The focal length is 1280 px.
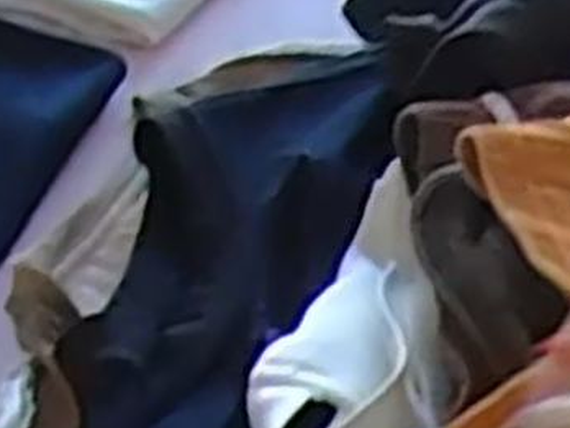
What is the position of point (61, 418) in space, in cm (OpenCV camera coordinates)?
(-8.1, 7.5, 46.2)

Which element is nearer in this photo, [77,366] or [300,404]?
[300,404]

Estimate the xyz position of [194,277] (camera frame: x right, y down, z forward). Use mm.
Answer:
(-38, 27, 536)

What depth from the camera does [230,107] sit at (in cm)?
61.6

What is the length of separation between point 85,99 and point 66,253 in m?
0.102

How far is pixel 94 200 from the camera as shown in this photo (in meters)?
0.582

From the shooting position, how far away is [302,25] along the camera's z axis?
0.728 m

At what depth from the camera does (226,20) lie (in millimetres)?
717

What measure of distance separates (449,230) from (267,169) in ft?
0.448

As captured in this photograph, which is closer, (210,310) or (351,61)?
(210,310)

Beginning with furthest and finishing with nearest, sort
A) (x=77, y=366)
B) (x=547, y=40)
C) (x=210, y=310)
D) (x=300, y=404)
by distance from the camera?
(x=547, y=40)
(x=210, y=310)
(x=77, y=366)
(x=300, y=404)

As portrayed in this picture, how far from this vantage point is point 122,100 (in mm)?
649

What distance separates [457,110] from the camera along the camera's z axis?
1.707ft

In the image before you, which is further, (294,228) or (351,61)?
(351,61)

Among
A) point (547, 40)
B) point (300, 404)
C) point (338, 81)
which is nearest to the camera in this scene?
point (300, 404)

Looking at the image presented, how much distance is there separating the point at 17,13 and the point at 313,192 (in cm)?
26.0

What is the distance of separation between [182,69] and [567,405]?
413 mm

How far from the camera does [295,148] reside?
61.0 centimetres

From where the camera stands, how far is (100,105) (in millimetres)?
629

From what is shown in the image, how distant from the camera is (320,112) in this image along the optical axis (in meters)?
0.638

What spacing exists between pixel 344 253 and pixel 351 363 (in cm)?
8.6

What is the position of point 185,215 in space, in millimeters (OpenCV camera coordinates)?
(-44, 1, 566)

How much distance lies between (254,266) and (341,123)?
0.399 feet
